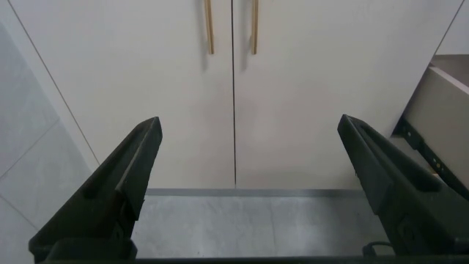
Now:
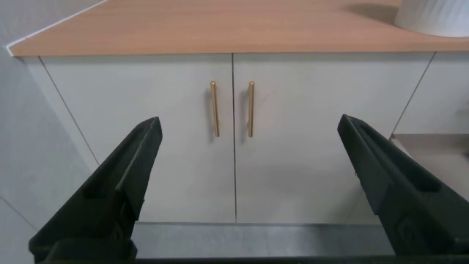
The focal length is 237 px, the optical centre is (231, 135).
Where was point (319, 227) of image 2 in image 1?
[330, 197]
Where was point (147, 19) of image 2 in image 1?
out of view
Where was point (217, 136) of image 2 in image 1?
[211, 54]
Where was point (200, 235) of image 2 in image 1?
[194, 207]
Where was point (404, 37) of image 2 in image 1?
out of view
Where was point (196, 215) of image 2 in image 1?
[188, 179]
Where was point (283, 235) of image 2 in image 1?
[290, 205]
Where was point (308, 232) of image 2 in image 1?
[318, 202]
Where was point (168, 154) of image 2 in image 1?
[151, 88]
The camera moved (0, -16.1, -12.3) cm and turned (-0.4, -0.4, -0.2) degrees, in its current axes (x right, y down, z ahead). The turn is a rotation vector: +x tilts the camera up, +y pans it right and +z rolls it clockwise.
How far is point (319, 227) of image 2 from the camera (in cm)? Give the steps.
Same point in image 1: (330, 197)
Lens distortion: small
Without the rotation = (330, 197) rotated by (0.4, 0.4, 0.2) degrees = (332, 196)
Shift in y = 196 - 227 = -31 px
Pixels from centre = 196 - 135 = 61 px
Depth = (focal length · move down - pixels from centre · move ahead) / shift = (237 · (-16.1) - 61 · (-12.3)) / (-31) = (-3815.7 - (-750.3)) / (-31) = -3065.4 / (-31) = 98.9 cm
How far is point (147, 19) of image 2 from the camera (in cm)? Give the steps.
Same point in image 1: out of view, so can't triangulate
Depth by eye ≈ 61.6 cm
